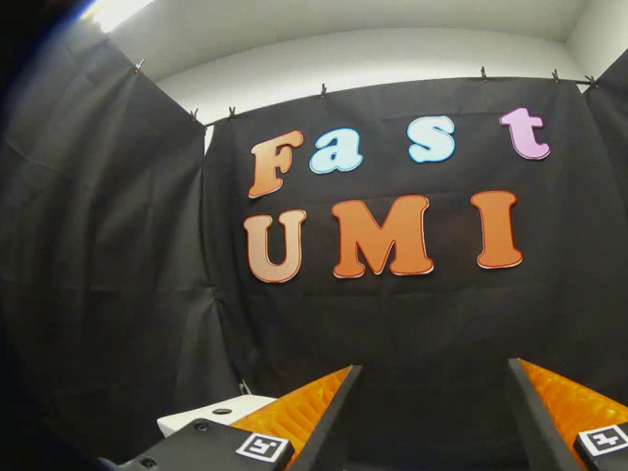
Checking: how far is the point at <495, 117> from my camera right now? Roughly is fine.
Answer: about 114cm
When you look at this picture and think about how far things are from the camera, which would you say is nearer, the point at <351, 259> or the black cloth wall at <428, 335>?
Answer: the black cloth wall at <428, 335>
Distance between the black cloth wall at <428, 335> and the point at <319, 70> please
Roughly is fine.
Answer: about 199cm
Straight-line distance, the point at <401, 17> to the point at <351, 259>? Roughly is fine.
Answer: about 238cm
What is the direct line distance between the point at <529, 223> and the point at <495, 117>? Roughly is fine.
Answer: about 61cm
